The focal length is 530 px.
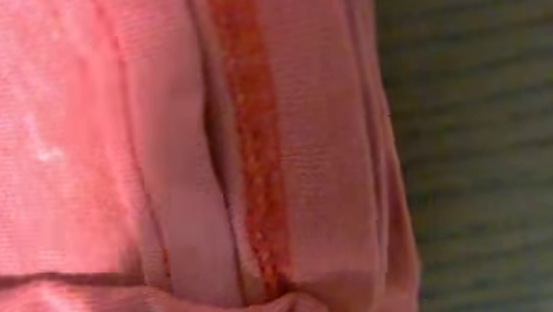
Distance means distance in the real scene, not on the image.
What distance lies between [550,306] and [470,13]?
0.051m

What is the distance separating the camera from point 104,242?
0.283ft

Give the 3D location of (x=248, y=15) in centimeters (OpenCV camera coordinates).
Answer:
(-0.4, -2.0, 7.9)

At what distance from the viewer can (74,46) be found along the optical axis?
3.20 inches

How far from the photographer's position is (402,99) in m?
0.089

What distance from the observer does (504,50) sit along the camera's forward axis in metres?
0.087

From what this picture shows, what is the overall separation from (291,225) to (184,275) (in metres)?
0.019

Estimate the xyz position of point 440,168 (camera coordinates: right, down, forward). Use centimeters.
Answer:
(2.6, 0.2, 9.1)

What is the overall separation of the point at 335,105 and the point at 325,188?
0.040 ft

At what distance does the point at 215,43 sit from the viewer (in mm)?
80

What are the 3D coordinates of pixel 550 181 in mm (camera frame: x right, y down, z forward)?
(44, 4, 91)

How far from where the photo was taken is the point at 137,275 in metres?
0.086

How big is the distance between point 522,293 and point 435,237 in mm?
18

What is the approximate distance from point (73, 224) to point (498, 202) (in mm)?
71

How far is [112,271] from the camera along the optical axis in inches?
3.40

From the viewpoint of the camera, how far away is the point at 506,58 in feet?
0.286

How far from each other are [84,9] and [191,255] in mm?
41

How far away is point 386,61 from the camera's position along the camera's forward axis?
0.088 meters
